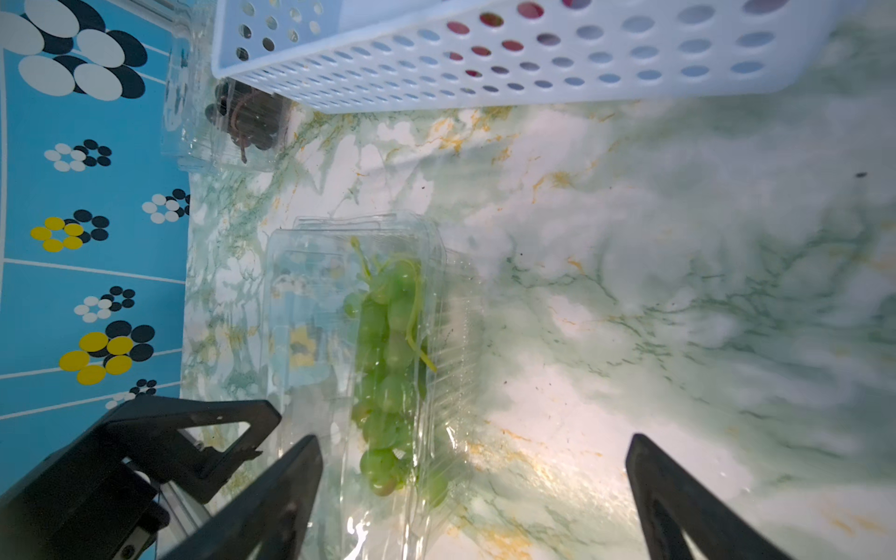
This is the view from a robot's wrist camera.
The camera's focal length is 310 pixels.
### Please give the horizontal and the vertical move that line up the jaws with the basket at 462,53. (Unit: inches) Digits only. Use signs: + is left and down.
+0.1, -4.2

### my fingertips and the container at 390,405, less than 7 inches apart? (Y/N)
Y.

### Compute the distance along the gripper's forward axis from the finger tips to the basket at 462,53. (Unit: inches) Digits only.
3.7

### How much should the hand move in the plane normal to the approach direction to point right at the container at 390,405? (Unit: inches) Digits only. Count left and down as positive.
+1.7, +2.1

